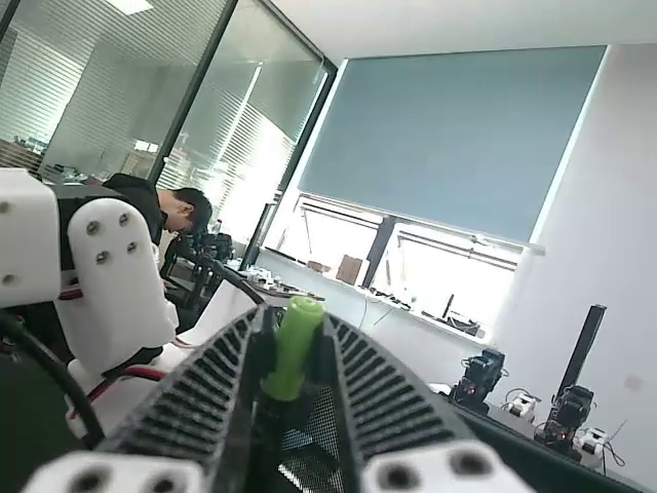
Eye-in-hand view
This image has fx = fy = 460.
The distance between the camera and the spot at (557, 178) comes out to 190 cm.
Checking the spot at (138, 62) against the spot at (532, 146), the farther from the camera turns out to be the spot at (138, 62).
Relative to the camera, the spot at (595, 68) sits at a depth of 192 cm.
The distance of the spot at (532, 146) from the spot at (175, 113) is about 178 cm.
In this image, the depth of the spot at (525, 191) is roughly 197 cm.
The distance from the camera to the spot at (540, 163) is 196 cm.
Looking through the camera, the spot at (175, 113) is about 250 cm away.
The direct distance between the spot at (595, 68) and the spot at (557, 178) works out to 49 cm.
